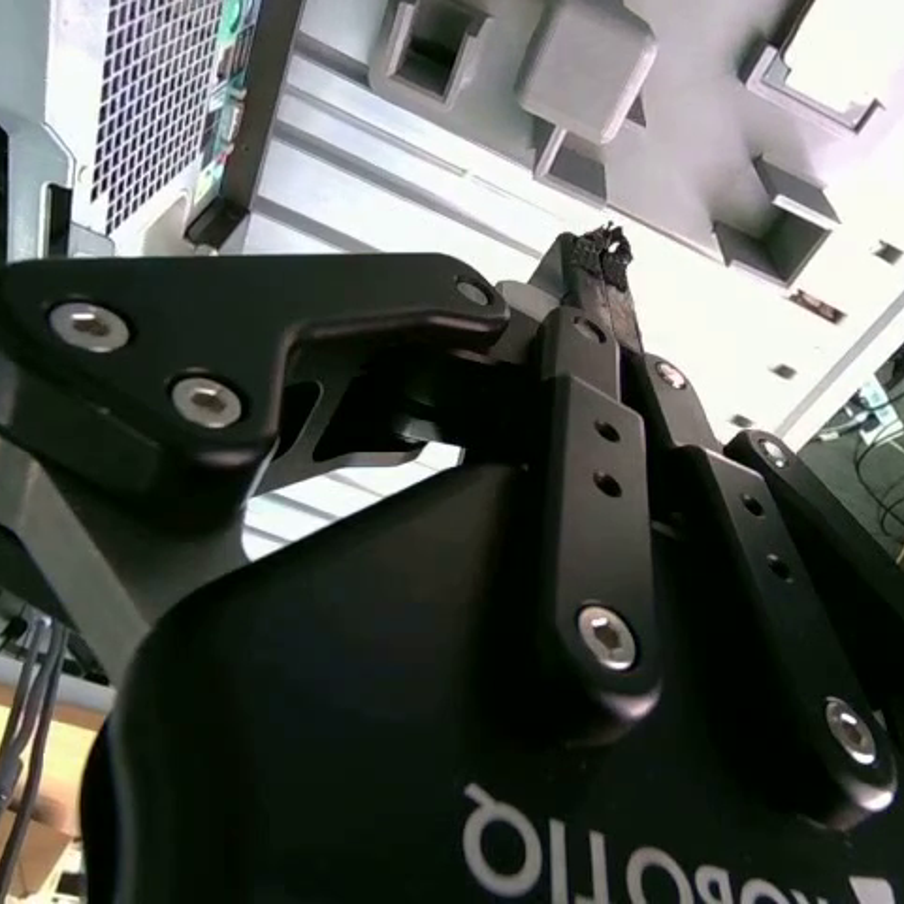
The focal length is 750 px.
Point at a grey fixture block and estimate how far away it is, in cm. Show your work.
Position in the image: (590, 55)
Edge pixels: (533, 35), (639, 89)
Size in pixels = sqrt((639 - 533)^2 + (89 - 35)^2) = 119 px
True size ≈ 2.9 cm
Depth = focal length * true size / size in pixels = 750 * 2.9 / 119 = 18.3 cm
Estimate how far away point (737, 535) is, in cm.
9.7
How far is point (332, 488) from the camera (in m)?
0.496
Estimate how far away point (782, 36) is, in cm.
29.8
